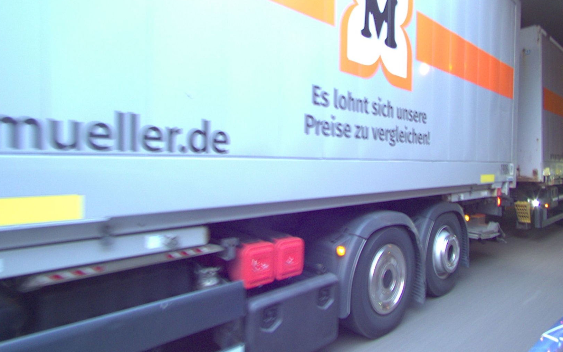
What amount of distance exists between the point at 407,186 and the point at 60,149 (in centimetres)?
270

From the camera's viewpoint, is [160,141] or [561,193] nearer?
[160,141]

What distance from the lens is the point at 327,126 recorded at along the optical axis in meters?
2.32

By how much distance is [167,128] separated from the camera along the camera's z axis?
153cm

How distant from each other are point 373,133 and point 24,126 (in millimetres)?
2159

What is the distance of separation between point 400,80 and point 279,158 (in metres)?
1.57

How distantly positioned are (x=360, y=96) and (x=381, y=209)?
2.12 m

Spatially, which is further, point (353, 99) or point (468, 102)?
point (468, 102)

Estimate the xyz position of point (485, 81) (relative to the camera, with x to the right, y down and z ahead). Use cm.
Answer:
(258, -115, 432)

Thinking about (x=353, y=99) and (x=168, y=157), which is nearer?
(x=168, y=157)

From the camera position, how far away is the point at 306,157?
2.22 metres

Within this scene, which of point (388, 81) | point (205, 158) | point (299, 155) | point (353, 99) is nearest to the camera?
point (205, 158)

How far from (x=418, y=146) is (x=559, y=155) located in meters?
5.79

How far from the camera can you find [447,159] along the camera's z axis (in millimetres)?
3628

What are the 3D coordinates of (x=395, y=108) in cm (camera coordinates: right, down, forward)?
(92, -53, 276)

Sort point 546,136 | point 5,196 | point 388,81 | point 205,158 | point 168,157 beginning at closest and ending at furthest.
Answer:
point 5,196, point 168,157, point 205,158, point 388,81, point 546,136

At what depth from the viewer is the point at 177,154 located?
5.52ft

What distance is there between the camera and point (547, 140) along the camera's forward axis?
6.35 meters

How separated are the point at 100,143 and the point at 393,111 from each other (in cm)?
214

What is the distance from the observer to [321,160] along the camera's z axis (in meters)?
2.32

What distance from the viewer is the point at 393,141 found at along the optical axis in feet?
9.67

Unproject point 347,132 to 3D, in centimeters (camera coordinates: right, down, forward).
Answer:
(47, -29, 239)

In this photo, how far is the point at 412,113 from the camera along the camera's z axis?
293cm
